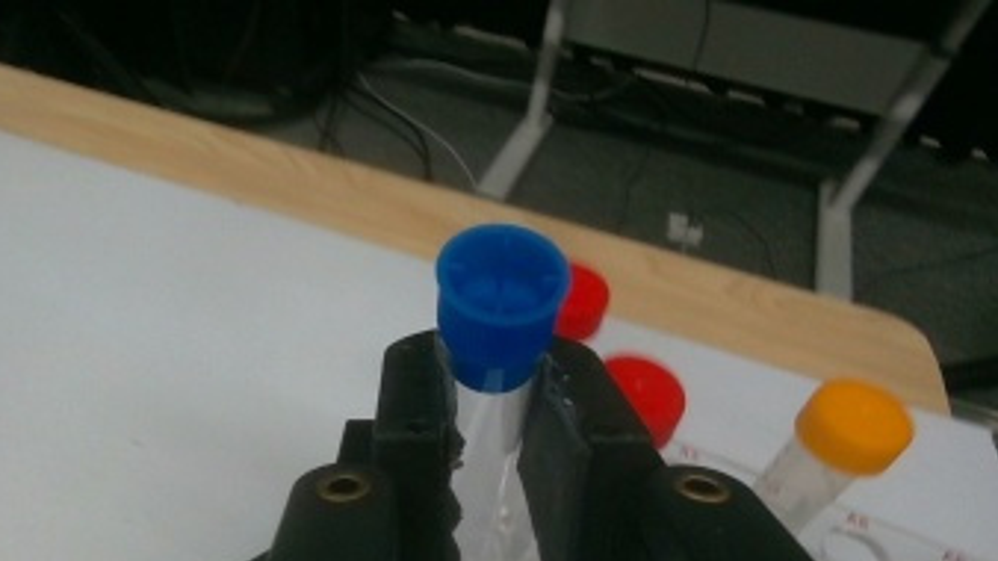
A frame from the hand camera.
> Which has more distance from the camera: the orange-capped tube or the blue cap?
the orange-capped tube
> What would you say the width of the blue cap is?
0.012 metres
